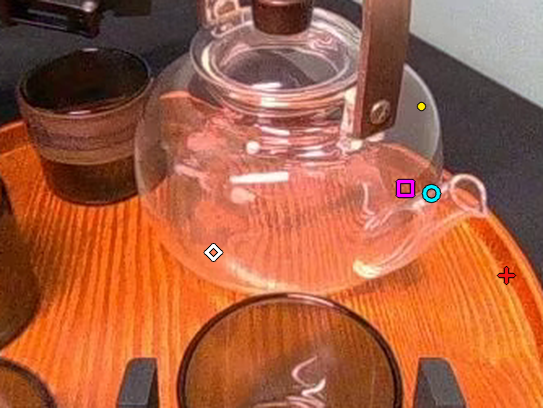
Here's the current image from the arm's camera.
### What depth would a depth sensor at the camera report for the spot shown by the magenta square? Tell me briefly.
Around 250 mm.

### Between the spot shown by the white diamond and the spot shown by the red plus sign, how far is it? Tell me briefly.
It's about 132 mm.

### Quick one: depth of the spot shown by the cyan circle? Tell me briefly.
222 mm, roughly.

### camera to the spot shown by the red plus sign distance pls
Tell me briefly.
The camera is 290 mm from the spot shown by the red plus sign.

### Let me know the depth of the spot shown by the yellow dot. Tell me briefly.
About 274 mm from the camera.

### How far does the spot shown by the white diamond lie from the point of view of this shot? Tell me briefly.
I'd estimate 269 mm.

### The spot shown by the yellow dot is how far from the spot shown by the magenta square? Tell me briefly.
They're about 45 mm apart.

